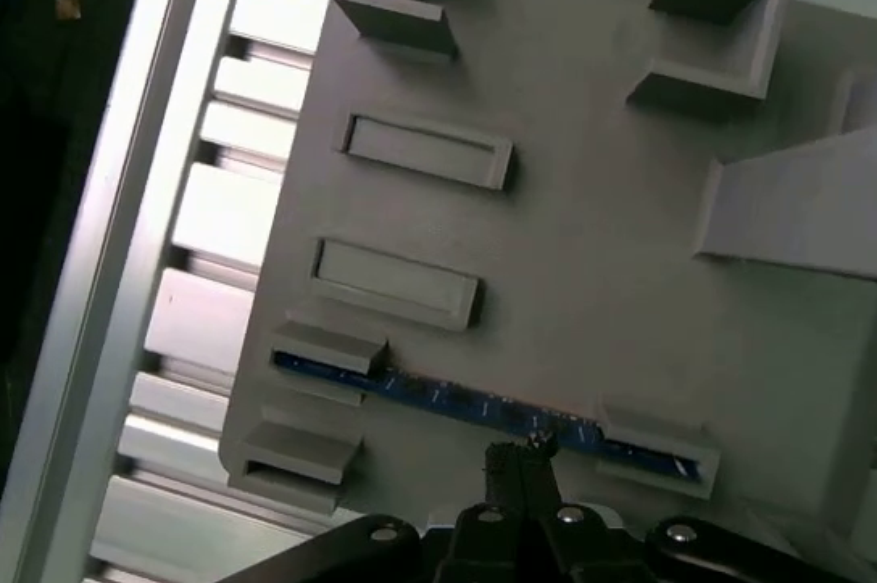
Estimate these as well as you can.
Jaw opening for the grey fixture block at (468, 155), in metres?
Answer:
0.017
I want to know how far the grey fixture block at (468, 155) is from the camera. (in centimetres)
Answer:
20.9
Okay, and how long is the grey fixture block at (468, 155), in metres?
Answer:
0.056
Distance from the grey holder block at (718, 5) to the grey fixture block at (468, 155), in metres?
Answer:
0.091
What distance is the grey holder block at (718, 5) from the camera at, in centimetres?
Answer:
19.9
